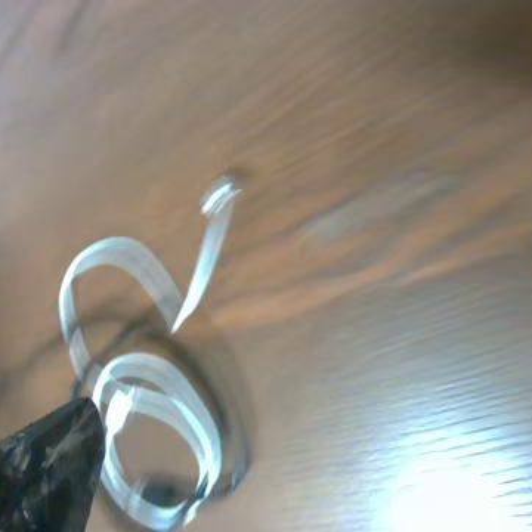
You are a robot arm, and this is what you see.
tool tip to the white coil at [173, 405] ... 25.6 cm
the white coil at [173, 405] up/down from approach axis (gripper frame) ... down by 14.9 cm
